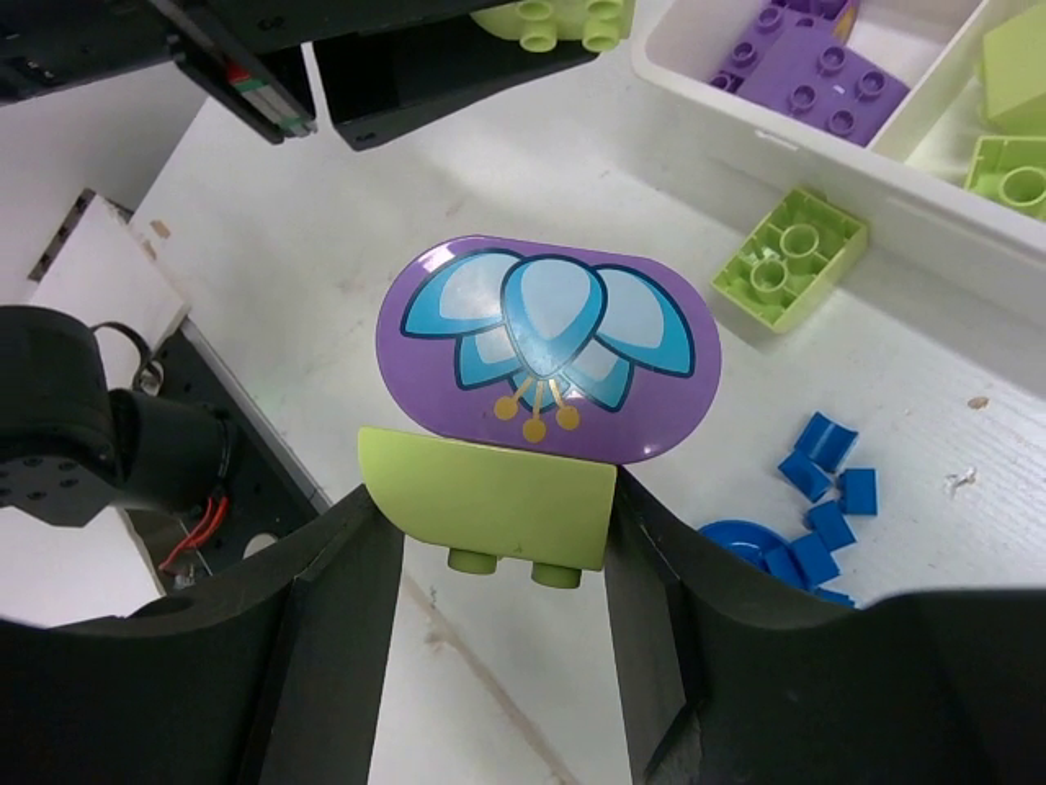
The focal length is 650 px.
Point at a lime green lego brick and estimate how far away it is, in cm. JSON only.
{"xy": [808, 244], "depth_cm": 23.9}
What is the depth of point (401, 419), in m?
0.330
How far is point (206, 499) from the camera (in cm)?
36.3
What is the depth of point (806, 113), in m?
0.225
